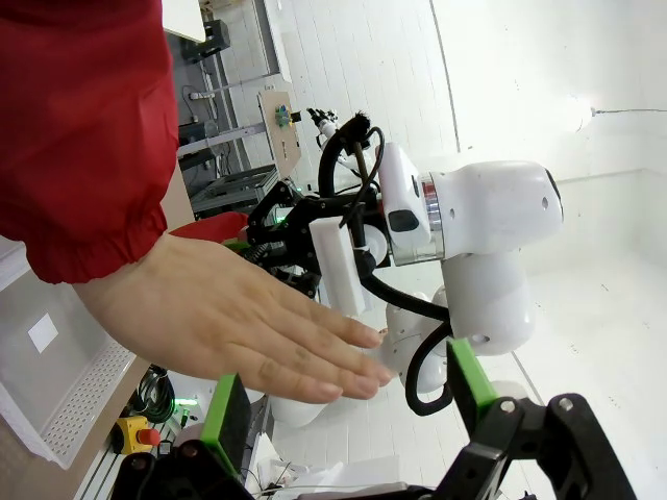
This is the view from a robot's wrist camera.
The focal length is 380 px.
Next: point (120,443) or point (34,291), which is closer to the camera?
point (34,291)
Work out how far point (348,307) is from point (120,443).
66.5 centimetres
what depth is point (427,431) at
264.1 centimetres
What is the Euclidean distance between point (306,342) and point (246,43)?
439.4 centimetres
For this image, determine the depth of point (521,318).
34.6 centimetres
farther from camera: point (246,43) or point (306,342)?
point (246,43)
